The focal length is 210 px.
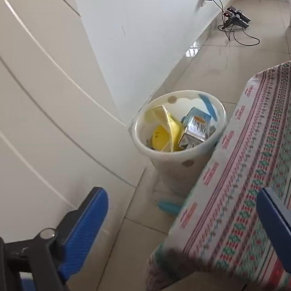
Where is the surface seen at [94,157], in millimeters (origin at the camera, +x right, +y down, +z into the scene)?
(-120, 27, 480)

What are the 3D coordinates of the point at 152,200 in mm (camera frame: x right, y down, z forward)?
(15, 137, 510)

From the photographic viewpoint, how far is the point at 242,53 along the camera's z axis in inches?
42.65

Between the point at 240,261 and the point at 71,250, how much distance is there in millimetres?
213

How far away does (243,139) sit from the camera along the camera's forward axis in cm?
31.4

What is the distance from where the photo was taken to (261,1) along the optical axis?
1.851 metres

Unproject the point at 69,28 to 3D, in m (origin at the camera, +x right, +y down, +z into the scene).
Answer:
(-0.154, -0.217, 0.341)

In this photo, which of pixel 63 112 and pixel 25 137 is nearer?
pixel 25 137

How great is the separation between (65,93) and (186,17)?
3.068ft

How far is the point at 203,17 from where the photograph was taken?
1.206 metres

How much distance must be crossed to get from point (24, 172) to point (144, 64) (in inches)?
24.38

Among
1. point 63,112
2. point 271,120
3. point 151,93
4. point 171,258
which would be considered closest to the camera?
point 171,258

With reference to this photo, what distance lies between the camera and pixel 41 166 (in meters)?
0.345

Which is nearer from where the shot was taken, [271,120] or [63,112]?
[271,120]

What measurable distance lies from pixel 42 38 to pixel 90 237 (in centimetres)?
33.8

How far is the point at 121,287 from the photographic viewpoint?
49.5 centimetres

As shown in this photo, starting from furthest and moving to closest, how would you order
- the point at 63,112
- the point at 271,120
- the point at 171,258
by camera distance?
the point at 63,112 > the point at 271,120 > the point at 171,258

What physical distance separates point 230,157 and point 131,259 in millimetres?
430

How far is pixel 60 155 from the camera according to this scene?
0.386 metres

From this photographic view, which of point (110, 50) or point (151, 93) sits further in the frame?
point (151, 93)

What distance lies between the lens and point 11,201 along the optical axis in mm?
289

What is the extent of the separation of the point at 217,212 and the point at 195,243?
0.165 ft

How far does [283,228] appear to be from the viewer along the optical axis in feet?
0.229
